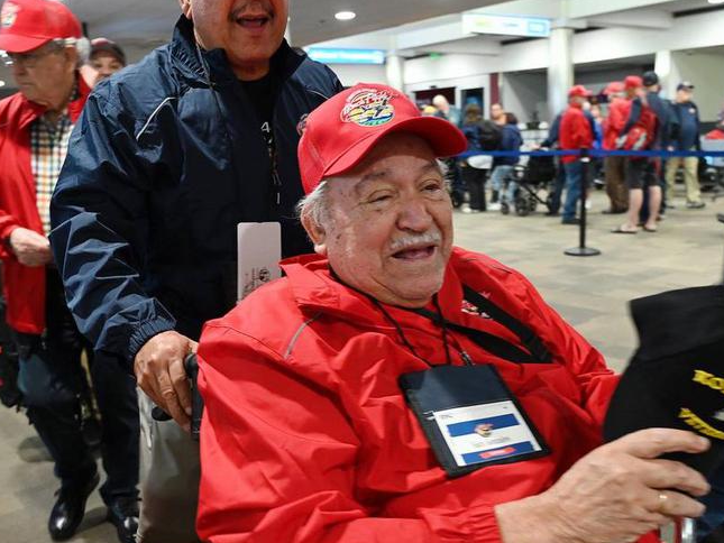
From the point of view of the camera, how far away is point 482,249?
842 cm

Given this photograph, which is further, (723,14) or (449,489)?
(723,14)

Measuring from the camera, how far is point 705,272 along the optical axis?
21.2 feet

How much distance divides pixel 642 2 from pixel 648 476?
16.6m

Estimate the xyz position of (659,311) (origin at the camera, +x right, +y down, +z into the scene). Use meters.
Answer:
(0.39, 0.05, 0.98)

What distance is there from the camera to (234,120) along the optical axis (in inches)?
65.9

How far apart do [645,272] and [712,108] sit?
56.2 ft

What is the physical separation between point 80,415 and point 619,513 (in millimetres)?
2346

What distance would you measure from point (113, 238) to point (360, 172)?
2.04ft

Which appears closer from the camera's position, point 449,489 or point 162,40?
point 449,489

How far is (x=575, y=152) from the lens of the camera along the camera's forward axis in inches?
288

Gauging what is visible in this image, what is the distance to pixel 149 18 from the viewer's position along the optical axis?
1166 centimetres

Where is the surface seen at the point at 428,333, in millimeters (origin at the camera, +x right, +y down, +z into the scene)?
(119, 112, 1328)

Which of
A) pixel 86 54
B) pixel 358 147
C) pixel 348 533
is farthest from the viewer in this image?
pixel 86 54

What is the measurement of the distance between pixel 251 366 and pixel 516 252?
703cm

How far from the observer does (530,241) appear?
341 inches

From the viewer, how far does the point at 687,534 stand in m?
1.05

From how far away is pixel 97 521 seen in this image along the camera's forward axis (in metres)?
2.83

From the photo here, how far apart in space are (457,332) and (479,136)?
982cm

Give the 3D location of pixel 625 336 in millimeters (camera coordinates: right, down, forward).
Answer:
(1661, 408, 4708)

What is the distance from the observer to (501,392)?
4.20ft

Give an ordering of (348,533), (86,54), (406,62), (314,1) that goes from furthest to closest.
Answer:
1. (406,62)
2. (314,1)
3. (86,54)
4. (348,533)

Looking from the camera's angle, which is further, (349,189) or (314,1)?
(314,1)
